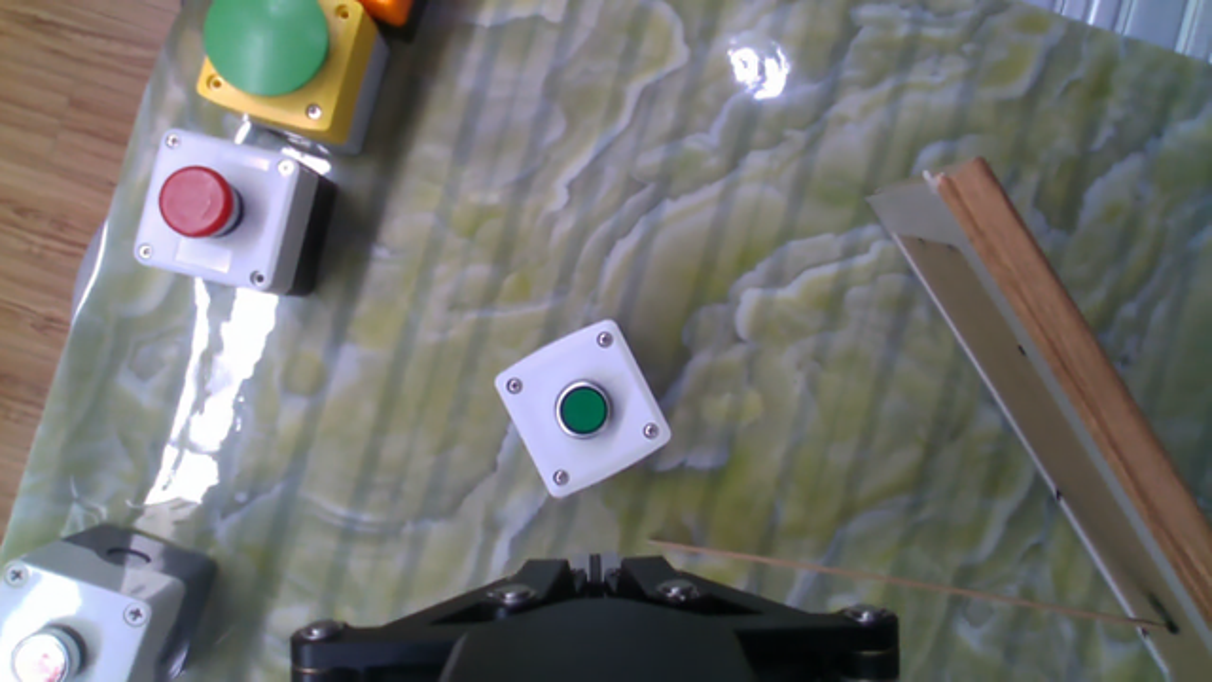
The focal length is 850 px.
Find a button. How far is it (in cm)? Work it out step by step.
Position in the image: (199, 199)
Opposite edges: (199, 167), (199, 237)
Span in the image = 237 − 167 = 70 px
True span ≈ 3.4 cm
Depth = focal length × true span / span in the image = 850 × 3.4 / 70 = 41.3 cm
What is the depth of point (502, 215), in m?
0.51
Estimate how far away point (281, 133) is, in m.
0.50
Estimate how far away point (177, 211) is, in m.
0.41
